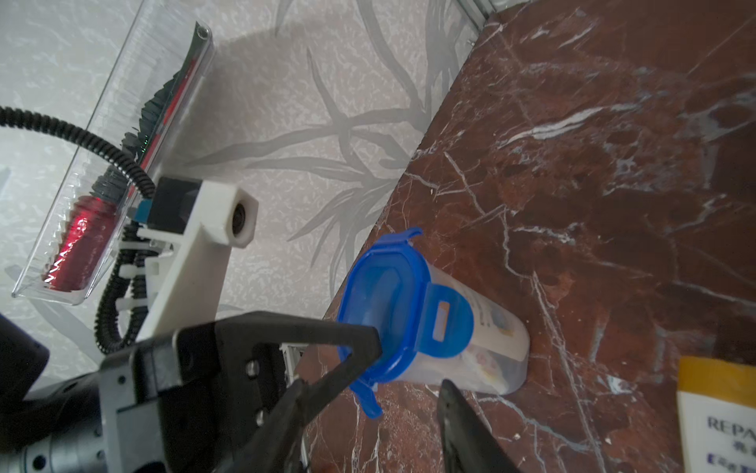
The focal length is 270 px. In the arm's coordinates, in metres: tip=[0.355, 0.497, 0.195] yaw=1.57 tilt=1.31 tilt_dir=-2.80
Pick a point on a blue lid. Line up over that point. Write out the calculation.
Blue lid: pixel (392, 299)
Spot straight below the gripper: (576, 431)
Error right in the picture ≈ -0.028 m
Error up in the picture ≈ 0.057 m
Picture right, in the arm's axes = (cos(yaw), sin(yaw)) = (cos(1.57), sin(1.57)) = (0.001, 1.000)
Picture up, in the arm's axes = (-sin(yaw), cos(yaw)) = (-1.000, 0.001)
Move = error right × picture right + error up × picture up = -0.028 × (0.001, 1.000) + 0.057 × (-1.000, 0.001) = (-0.057, -0.028) m
Goal = tip + move = (0.355, 0.497) + (-0.057, -0.028) = (0.298, 0.469) m
Distance to move = √((-0.057)² + (-0.028)²) = 0.064 m
Lined up already (within 0.02 m)? 0.064 ≥ 0.02, so no
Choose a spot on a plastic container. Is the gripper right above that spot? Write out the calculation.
Plastic container: pixel (453, 336)
Spot straight below the gripper: (576, 431)
Error right in the picture ≈ -0.009 m
Error up in the picture ≈ 0.037 m
Picture right, in the arm's axes = (cos(yaw), sin(yaw)) = (cos(1.57), sin(1.57)) = (0.001, 1.000)
Picture up, in the arm's axes = (-sin(yaw), cos(yaw)) = (-1.000, 0.001)
Move = error right × picture right + error up × picture up = -0.009 × (0.001, 1.000) + 0.037 × (-1.000, 0.001) = (-0.037, -0.009) m
Goal = tip + move = (0.355, 0.497) + (-0.037, -0.009) = (0.318, 0.488) m
Distance to move = √((-0.037)² + (-0.009)²) = 0.038 m
Lined up (within 0.02 m)? 0.038 ≥ 0.02, so no
